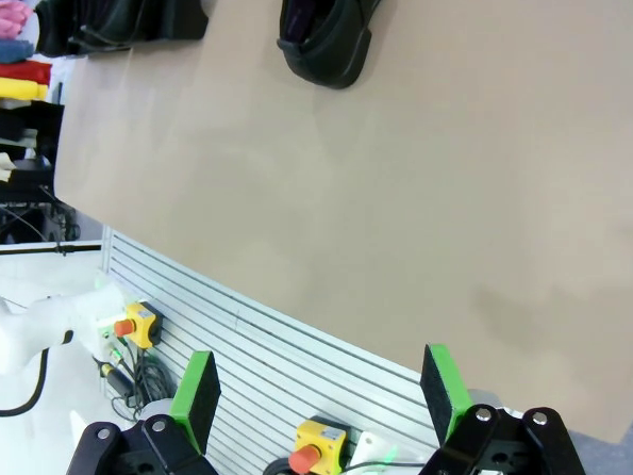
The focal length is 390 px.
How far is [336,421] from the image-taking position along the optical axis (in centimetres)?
59.1

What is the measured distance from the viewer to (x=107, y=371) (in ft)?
3.031

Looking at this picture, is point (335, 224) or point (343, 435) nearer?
point (335, 224)

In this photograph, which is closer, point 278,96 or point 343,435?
point 278,96

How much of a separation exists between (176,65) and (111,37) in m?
0.129

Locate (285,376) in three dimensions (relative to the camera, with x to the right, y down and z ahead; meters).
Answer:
(-0.053, 0.240, 0.641)

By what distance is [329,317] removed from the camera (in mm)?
437

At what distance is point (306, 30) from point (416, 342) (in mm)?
333

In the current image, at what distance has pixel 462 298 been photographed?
1.175ft

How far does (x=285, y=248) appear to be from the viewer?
46.4 cm

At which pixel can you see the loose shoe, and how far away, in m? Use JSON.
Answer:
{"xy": [329, 31], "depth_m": 0.332}

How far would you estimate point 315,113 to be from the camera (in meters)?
0.435

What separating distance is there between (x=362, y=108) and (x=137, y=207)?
0.429 meters

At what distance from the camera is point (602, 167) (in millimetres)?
282

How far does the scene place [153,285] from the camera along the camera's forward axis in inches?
32.58

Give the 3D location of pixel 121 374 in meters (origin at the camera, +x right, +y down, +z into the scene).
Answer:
(-0.515, 0.360, 0.891)

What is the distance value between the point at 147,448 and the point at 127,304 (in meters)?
0.899
